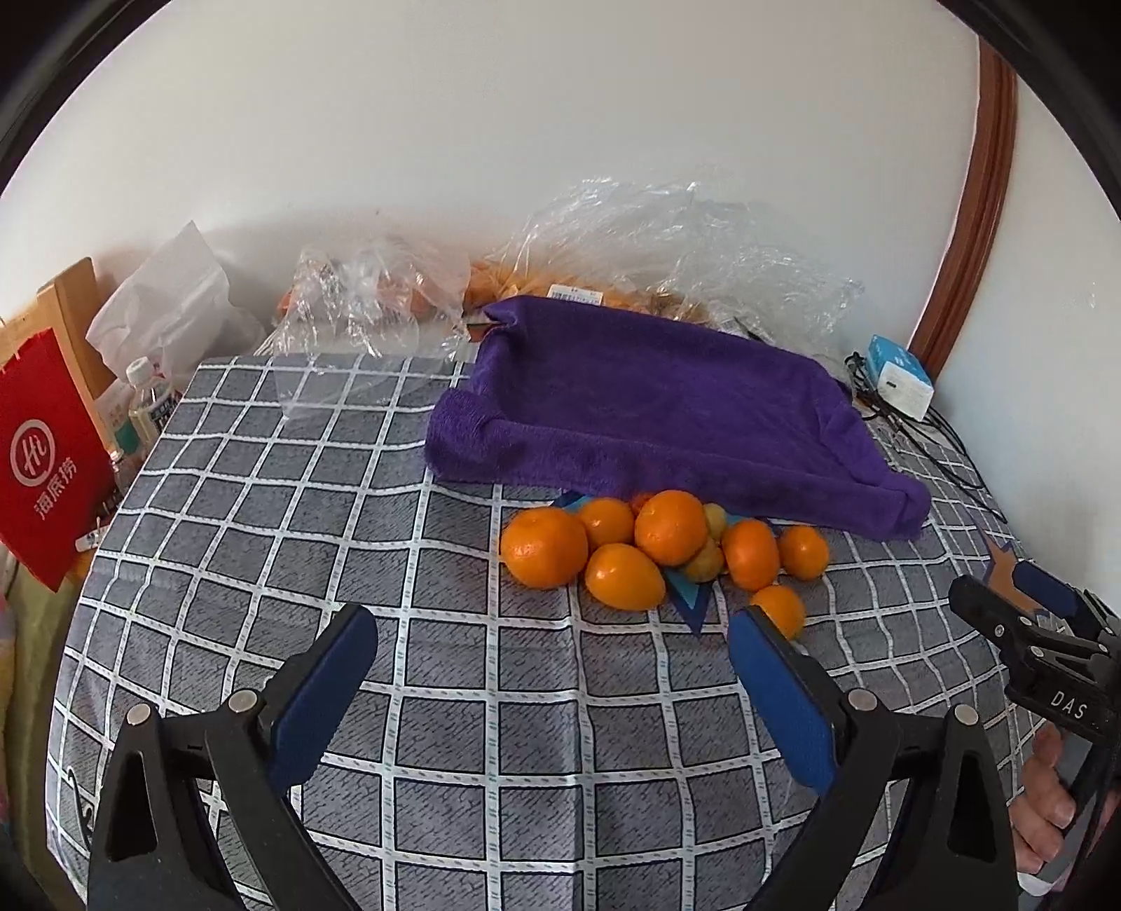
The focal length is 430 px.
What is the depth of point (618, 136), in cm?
36.7
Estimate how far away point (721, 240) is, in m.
0.43
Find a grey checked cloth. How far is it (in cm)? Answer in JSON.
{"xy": [543, 751], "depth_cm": 15.5}
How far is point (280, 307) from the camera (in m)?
0.38
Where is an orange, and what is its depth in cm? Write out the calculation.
Location: (543, 545)
Opposite edges: (499, 547), (588, 547)
Span in the image = 588 - 499 = 89 px
True span ≈ 4.3 cm
Distance = focal length · true span / span in the image = 430 · 4.3 / 89 = 20.8 cm
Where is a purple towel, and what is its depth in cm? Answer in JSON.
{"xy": [589, 400], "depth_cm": 32.7}
